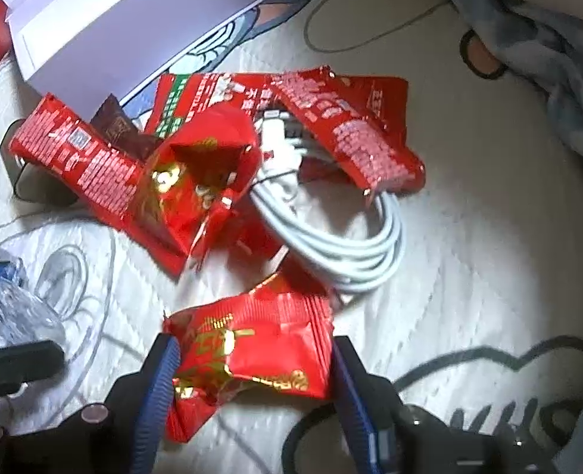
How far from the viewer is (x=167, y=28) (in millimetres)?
186

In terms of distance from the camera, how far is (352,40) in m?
0.18

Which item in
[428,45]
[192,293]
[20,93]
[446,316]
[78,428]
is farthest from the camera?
[20,93]

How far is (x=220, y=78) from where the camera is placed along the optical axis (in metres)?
0.17

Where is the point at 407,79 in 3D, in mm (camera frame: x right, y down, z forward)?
(60, -79, 167)

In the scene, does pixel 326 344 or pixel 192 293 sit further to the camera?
pixel 192 293

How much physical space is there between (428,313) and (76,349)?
0.500 ft

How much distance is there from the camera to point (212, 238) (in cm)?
13.8

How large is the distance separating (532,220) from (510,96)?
2.82 inches

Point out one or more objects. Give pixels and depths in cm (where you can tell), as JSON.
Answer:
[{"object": "coiled white cable", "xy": [337, 228]}, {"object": "red snack packet", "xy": [248, 353], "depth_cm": 10.0}]

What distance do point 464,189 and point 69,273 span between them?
0.19 metres

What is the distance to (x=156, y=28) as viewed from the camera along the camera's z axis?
18.0cm

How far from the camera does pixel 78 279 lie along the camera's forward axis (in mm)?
159

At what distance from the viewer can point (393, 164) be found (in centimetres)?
13.4

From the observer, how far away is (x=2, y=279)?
0.14m

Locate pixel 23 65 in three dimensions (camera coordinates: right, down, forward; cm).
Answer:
(-16.5, -11.2, 16.6)

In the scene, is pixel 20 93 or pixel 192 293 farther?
pixel 20 93

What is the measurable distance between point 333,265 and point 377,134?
6.0 cm
